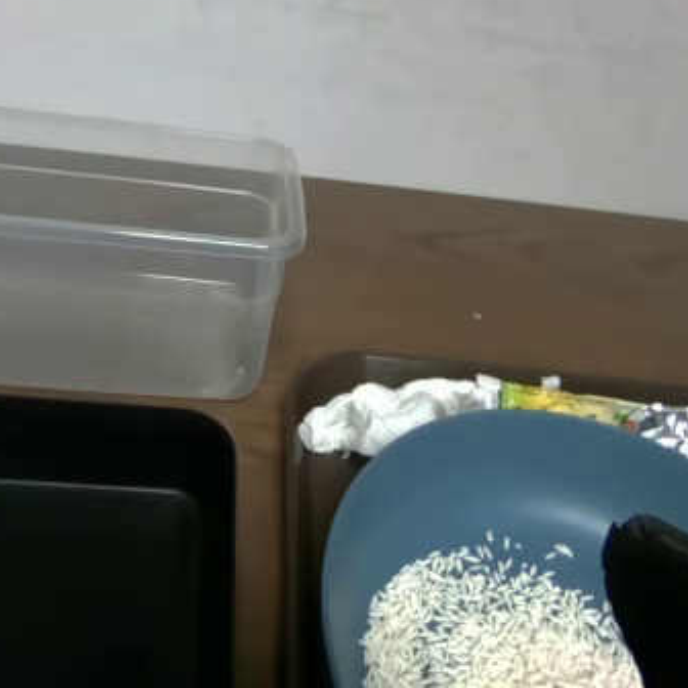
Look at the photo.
Q: How far ahead of your fingertips is the brown serving tray at <318, 474>, counting only the way the gripper faces?
1) 34.3 cm
2) 9.3 cm
3) 17.8 cm
4) 66.2 cm
A: 3
Q: Does the brown serving tray at <318, 474> lie on the left-hand or right-hand side of the gripper?
1) left
2) right
A: 2
